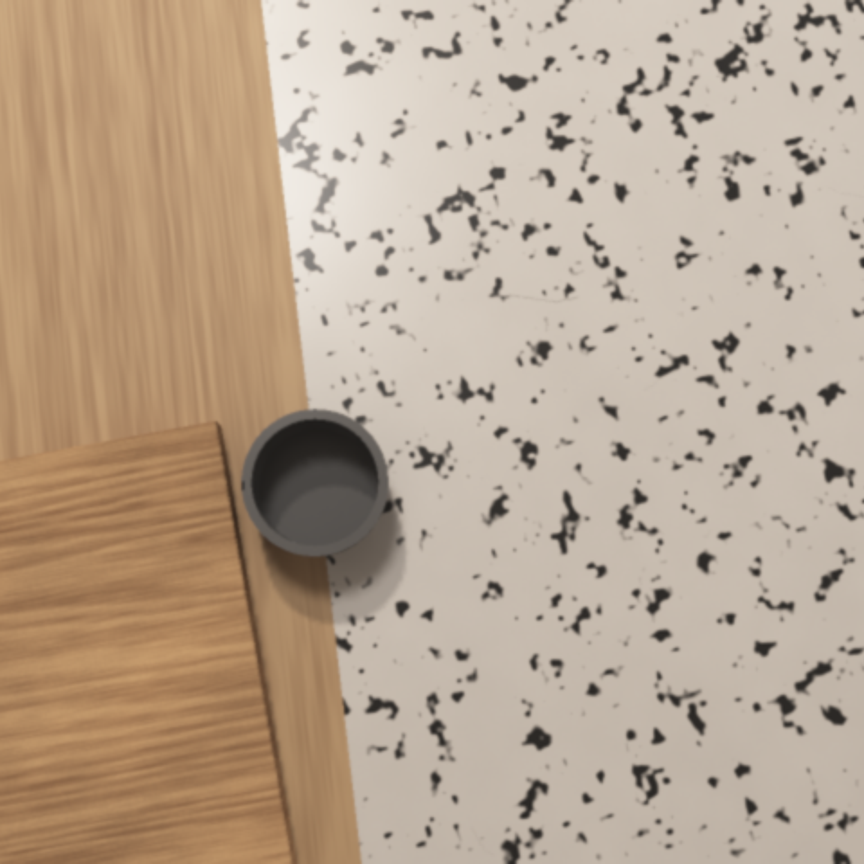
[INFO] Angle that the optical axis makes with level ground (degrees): 82
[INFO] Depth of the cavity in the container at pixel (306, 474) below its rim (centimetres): 2
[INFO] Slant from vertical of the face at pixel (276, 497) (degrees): 90
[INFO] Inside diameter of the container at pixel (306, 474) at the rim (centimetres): 4
